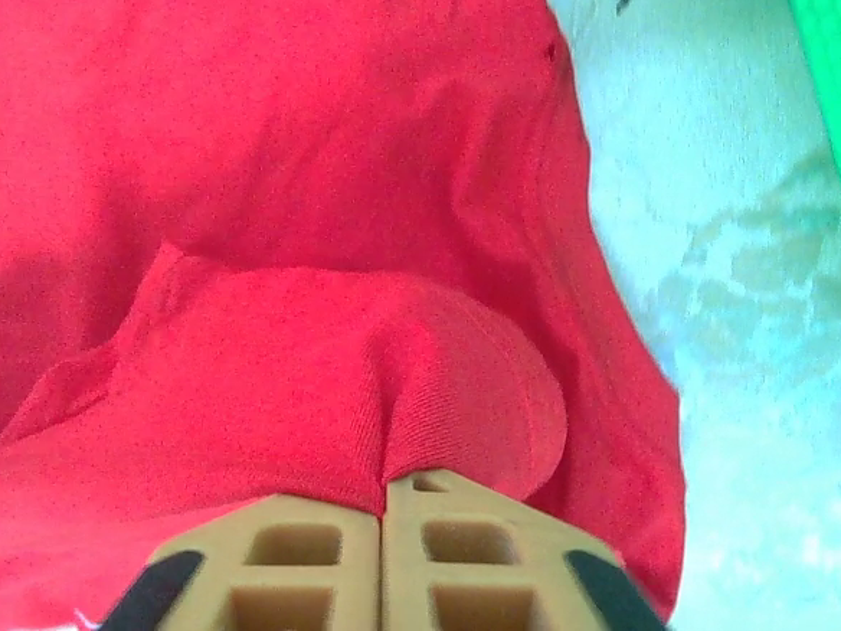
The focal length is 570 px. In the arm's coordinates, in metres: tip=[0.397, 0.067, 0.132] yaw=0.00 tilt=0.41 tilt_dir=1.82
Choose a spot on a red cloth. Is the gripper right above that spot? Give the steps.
Red cloth: pixel (321, 140)
Spot straight below the gripper: (422, 352)
Gap right in the image ≈ -0.036 m
Gap up in the image ≈ 0.077 m
Image right, in the arm's axes = (cos(yaw), sin(yaw)) = (cos(0.00), sin(0.00)) = (1.000, 0.000)
Image up, in the arm's axes = (-sin(yaw), cos(yaw)) = (0.000, 1.000)
Move = gap right × image right + gap up × image up = -0.036 × (1.000, 0.000) + 0.077 × (0.000, 1.000) = (-0.036, 0.077) m
Goal = tip + move = (0.397, 0.067) + (-0.036, 0.077) = (0.361, 0.144) m
Distance to move = √((-0.036)² + 0.077²) = 0.085 m
Lined up (within 0.02 m)? 0.085 ≥ 0.02, so no
